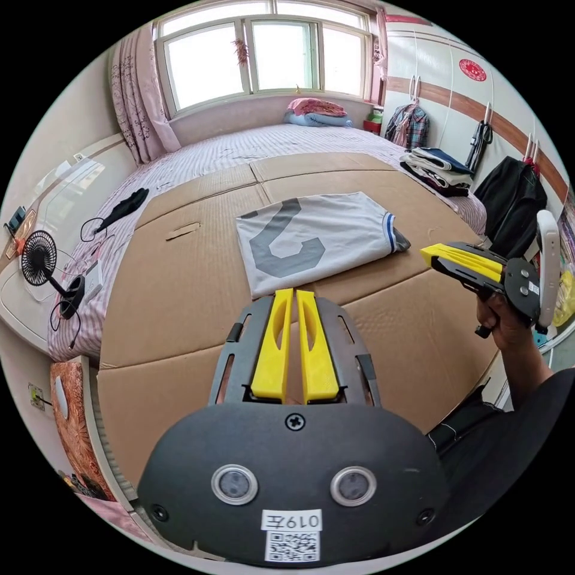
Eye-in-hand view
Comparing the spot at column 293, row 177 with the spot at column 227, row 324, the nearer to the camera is the spot at column 227, row 324.
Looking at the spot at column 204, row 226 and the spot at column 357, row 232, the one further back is the spot at column 204, row 226.
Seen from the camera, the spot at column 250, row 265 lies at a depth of twenty-nine centimetres.
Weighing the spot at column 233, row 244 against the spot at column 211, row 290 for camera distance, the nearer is the spot at column 211, row 290.
